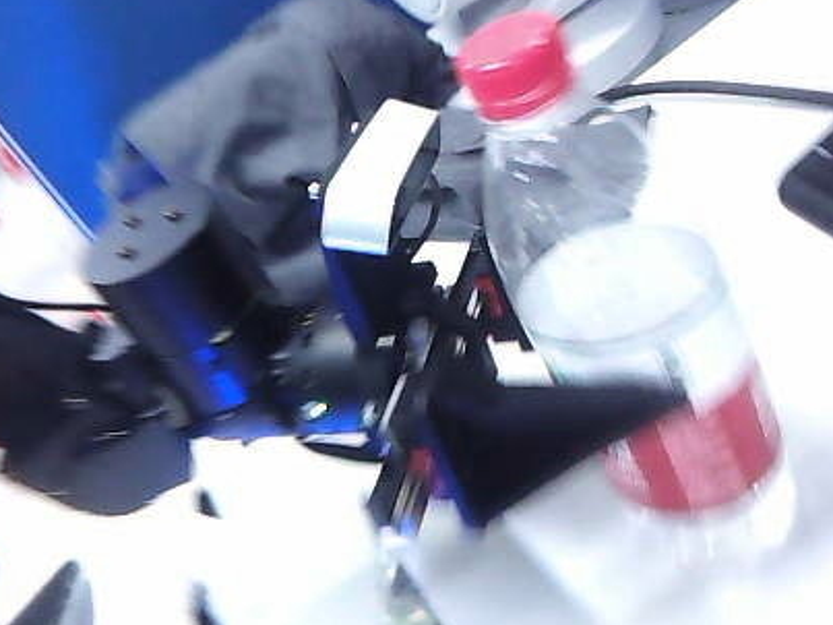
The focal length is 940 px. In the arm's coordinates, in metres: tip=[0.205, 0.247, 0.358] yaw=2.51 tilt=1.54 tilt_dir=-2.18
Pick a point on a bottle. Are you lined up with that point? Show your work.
Bottle: pixel (639, 371)
Spot straight below the gripper: below the picture
Gap right in the picture ~ 0.041 m
Gap up in the picture ~ 0.137 m
Picture right, in the arm's axes = (cos(yaw), sin(yaw)) = (cos(2.51), sin(2.51)) = (-0.807, 0.590)
Picture up, in the arm's axes = (-sin(yaw), cos(yaw)) = (-0.590, -0.807)
Move = gap right * picture right + gap up * picture up = 0.041 * (-0.807, 0.590) + 0.137 * (-0.590, -0.807) = (-0.114, -0.086) m
Target = tip + move = (0.205, 0.247) + (-0.114, -0.086) = (0.091, 0.161) m
Length of the move = sqrt((-0.114)**2 + (-0.086)**2) = 0.143 m
Lined up (within 0.02 m)? 0.143 >= 0.02, so no
